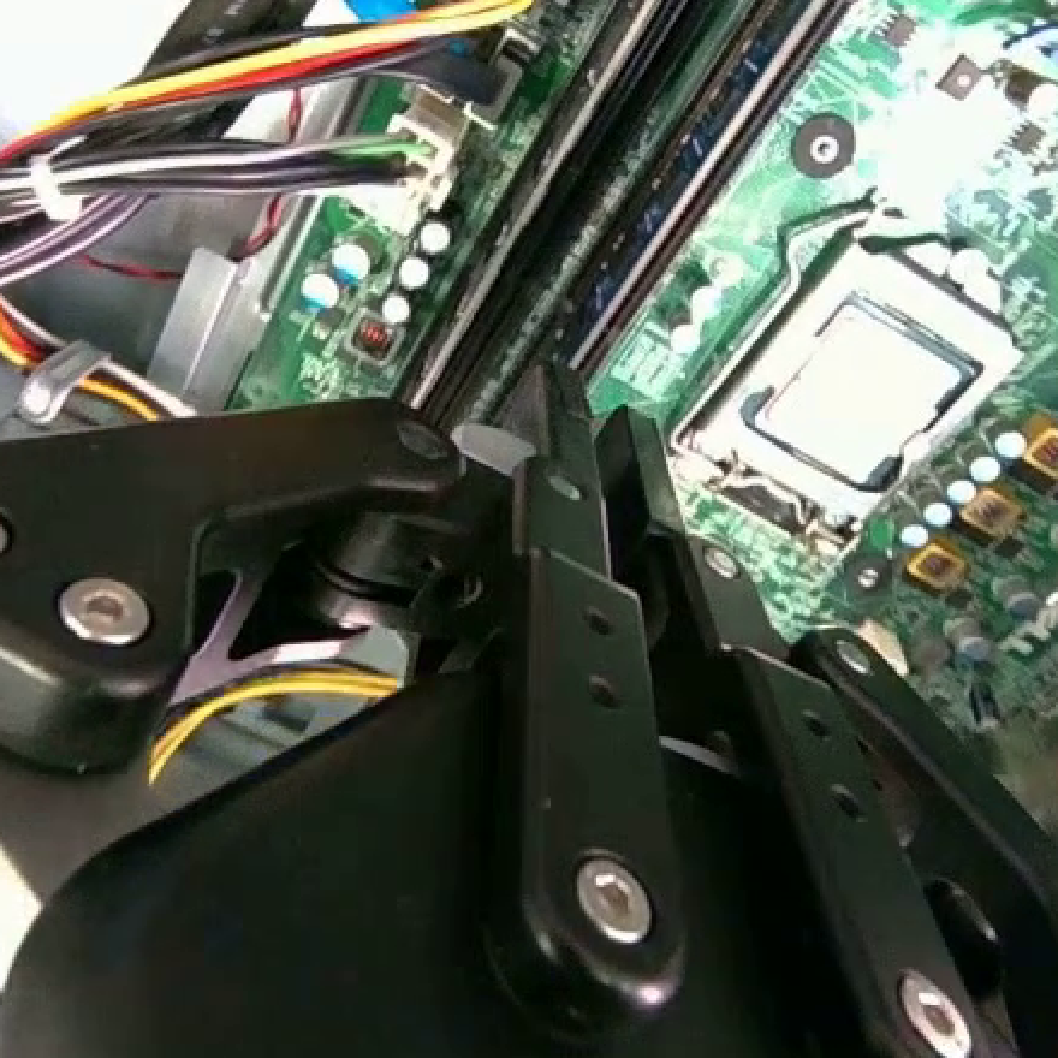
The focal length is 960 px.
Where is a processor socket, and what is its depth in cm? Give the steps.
Position in the image: (874, 359)
Endpoints: (741, 485), (949, 285)
Apparent size = √((949 − 741)² + (485 − 285)²) = 289 px
True size ≈ 6.1 cm
Depth = focal length × true size ÷ apparent size = 960 × 6.1 ÷ 289 = 20.3 cm
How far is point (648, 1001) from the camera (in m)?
0.060
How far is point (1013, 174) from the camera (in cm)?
18.2
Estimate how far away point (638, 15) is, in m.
0.163
